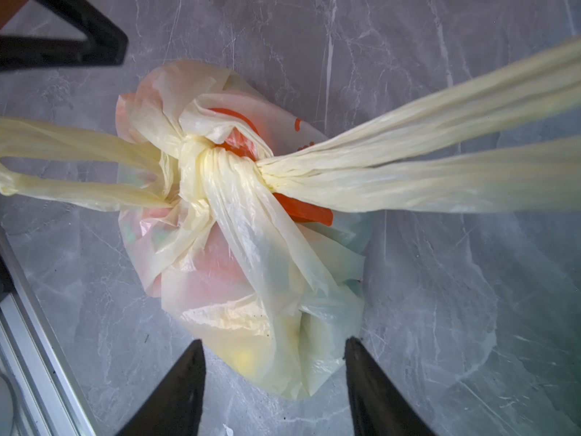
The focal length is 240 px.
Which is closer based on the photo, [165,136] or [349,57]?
[165,136]

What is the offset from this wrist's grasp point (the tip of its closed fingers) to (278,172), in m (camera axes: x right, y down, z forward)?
(-0.001, -0.069, 0.024)

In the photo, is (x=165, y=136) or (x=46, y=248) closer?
(x=165, y=136)

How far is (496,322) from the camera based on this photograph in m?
0.234

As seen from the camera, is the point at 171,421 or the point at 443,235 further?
the point at 443,235

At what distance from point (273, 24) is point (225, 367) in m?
0.378

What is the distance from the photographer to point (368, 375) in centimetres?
7.5

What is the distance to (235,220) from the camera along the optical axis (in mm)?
130

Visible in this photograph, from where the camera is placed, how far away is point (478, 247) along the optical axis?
0.243 metres

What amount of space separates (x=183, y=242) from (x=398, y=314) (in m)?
0.208

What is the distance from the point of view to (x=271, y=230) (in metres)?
0.126

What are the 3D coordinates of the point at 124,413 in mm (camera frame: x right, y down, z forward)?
(-183, 201, 266)

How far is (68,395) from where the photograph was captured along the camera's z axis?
0.276 meters

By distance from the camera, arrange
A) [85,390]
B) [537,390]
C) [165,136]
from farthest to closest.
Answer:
[85,390], [537,390], [165,136]

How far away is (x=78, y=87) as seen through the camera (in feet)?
1.071

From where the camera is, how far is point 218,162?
13.1cm

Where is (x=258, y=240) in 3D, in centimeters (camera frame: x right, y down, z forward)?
(-1.7, 1.1, 12.8)

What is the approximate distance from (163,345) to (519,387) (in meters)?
0.343

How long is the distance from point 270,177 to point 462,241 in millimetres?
218

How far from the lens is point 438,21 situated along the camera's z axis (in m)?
0.273

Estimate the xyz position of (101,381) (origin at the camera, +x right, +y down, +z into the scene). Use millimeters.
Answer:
(-216, 174, 273)

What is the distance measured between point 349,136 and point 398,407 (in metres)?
0.087

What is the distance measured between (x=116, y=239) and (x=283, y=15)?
332 millimetres

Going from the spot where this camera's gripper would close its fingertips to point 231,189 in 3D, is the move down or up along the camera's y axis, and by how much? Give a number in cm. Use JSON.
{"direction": "up", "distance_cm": 6.2}

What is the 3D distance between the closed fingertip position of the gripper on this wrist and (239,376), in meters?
0.198

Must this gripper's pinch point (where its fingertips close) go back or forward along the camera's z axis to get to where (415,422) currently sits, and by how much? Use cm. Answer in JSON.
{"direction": "back", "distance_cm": 3.5}

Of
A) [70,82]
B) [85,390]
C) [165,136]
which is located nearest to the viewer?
[165,136]
